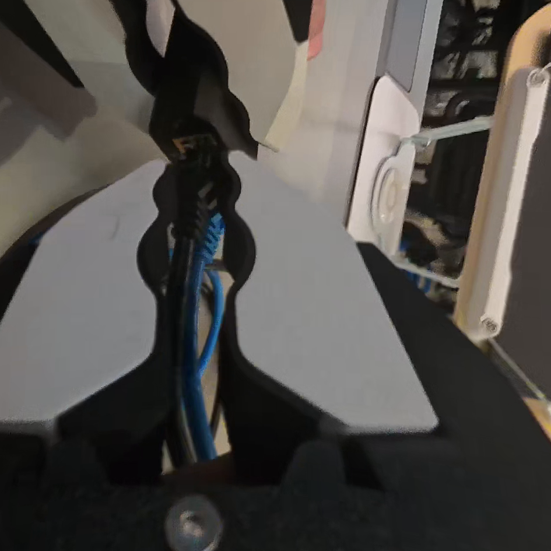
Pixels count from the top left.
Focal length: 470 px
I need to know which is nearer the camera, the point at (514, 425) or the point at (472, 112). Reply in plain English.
The point at (514, 425) is closer to the camera.
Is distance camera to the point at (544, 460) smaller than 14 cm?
Yes
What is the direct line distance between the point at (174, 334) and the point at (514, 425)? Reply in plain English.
7.6 cm or so.
